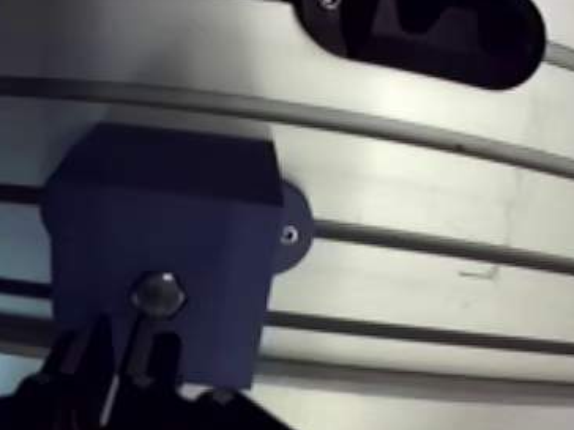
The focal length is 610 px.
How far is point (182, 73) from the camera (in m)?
0.232
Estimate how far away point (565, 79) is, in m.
0.226
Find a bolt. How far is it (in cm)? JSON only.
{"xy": [158, 298], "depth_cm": 20.1}
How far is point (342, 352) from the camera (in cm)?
30.1
